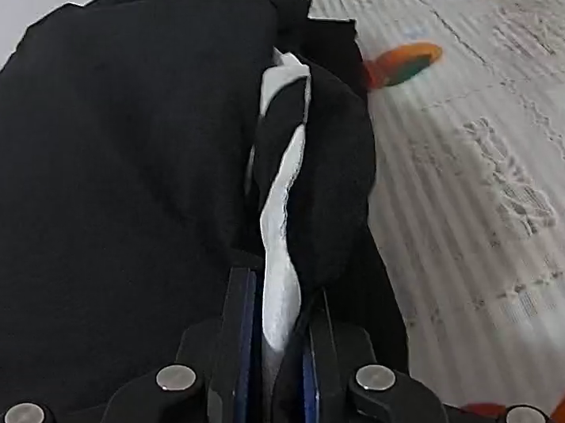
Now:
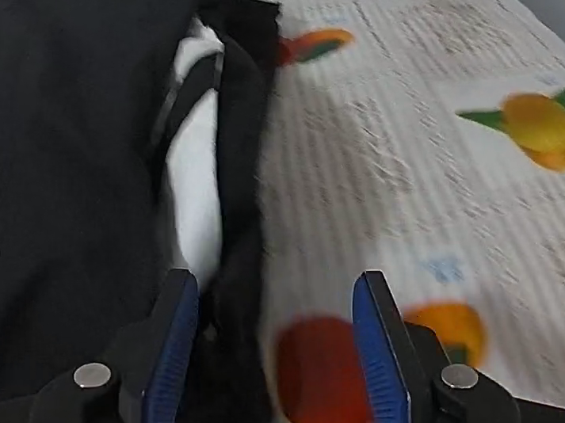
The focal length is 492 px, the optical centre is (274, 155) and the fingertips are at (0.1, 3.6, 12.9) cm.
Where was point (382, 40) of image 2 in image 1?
[475, 49]
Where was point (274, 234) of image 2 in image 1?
[401, 302]
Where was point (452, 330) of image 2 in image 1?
out of view
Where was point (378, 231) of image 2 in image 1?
[527, 283]
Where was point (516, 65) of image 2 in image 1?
out of view
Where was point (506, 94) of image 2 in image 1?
out of view
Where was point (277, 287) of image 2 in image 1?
[418, 370]
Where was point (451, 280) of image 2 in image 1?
out of view
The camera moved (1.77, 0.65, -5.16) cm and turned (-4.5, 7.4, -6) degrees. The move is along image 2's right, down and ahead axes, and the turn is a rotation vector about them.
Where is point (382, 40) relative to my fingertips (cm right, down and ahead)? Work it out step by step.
In image 1: (475, 49)
Lens distortion: too large to triangulate
Depth by eye: about 34.7 cm
Right of the camera: about 7.9 cm
Down from the camera: about -8.4 cm
Offset = (right, down, depth) - fingertips = (7.9, -8.4, 34.7) - (0.1, 3.6, 12.9) = (7.8, -12.0, 21.8) cm
Would closing now pinch that exact spot? no
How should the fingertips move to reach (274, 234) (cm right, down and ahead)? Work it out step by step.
In image 1: (401, 302)
Lens distortion: too large to triangulate
Depth by eye: about 22.8 cm
Right of the camera = (x - centre x) * depth / focal length = (274 - 274) * 22.8 / 492 = 0.0 cm
Down from the camera = (y - centre y) * depth / focal length = (234 - 155) * 22.8 / 492 = 3.7 cm
Offset = (right, down, depth) - fingertips = (0.0, 3.7, 22.8) - (0.1, 3.6, 12.9) = (-0.1, 0.1, 9.9) cm
Would closing now pinch that exact spot? no
